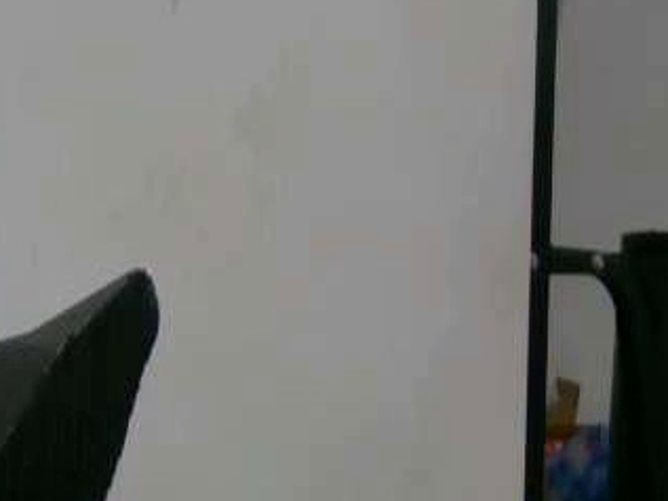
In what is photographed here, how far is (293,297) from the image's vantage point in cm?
44.2

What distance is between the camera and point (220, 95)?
17.29 inches

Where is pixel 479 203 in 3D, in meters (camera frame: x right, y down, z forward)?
(0.099, -0.024, 0.458)

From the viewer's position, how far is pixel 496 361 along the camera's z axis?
1.505ft

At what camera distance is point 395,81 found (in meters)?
0.452

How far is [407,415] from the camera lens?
1.477 ft

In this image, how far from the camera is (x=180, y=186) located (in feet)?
1.428

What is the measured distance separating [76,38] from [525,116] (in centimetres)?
29.3

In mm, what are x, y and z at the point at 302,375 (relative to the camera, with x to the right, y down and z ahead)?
(-20, 61, 442)

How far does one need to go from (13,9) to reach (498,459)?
1.238 feet

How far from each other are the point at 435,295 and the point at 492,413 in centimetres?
7.3

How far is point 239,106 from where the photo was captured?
1.445 ft

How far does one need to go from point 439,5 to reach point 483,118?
6.4 centimetres

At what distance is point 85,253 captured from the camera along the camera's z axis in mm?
427

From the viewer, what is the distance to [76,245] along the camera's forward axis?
427mm

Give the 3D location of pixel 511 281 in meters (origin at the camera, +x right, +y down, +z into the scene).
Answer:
(0.121, 0.015, 0.461)

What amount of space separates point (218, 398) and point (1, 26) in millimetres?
215

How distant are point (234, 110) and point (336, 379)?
145mm
